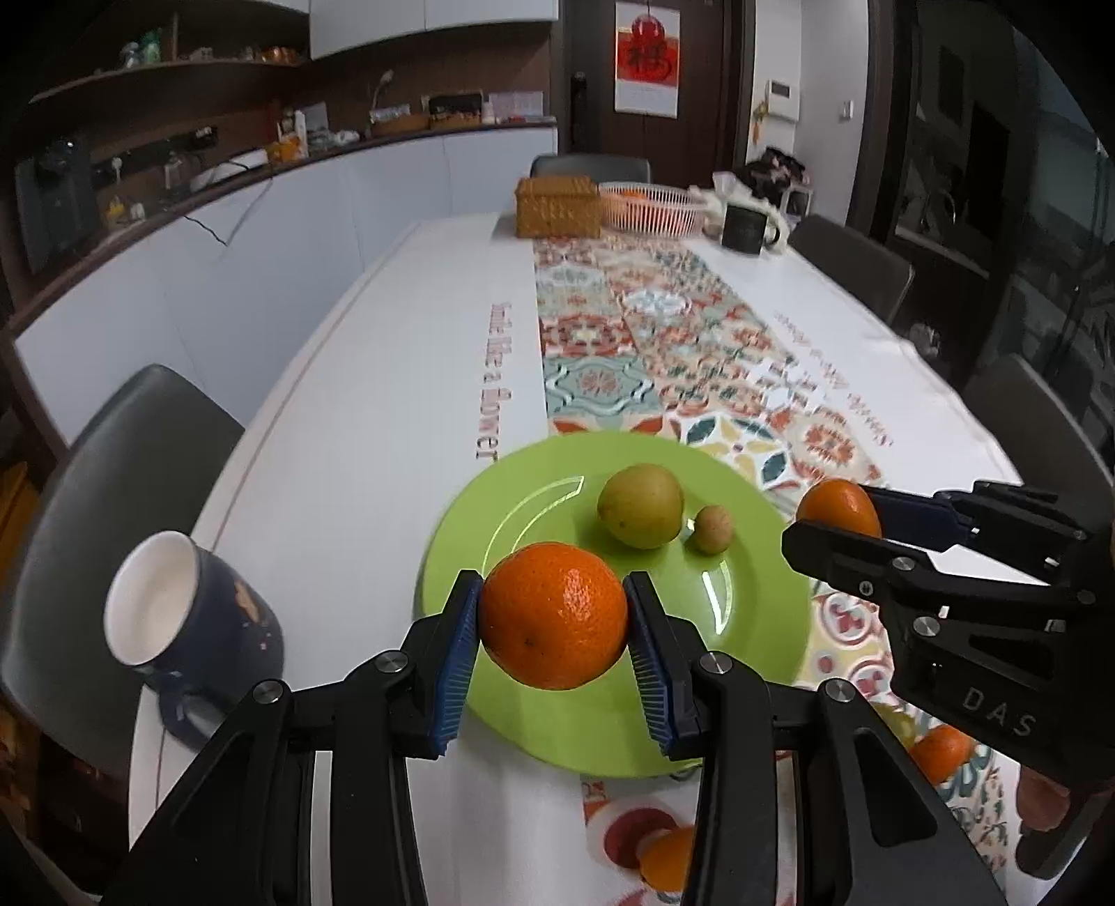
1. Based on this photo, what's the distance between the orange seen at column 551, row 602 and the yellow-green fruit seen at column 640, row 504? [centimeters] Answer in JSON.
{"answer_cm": 14.4}
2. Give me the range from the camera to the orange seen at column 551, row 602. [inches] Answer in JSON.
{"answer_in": 3.4}
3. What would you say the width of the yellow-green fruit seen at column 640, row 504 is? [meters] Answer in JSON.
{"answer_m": 0.047}
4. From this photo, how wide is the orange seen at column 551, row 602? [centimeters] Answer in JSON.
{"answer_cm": 3.5}
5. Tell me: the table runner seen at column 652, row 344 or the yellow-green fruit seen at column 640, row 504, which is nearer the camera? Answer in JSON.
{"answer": "yellow-green fruit"}
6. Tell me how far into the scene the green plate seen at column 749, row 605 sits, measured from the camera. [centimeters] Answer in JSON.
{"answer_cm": 21.8}
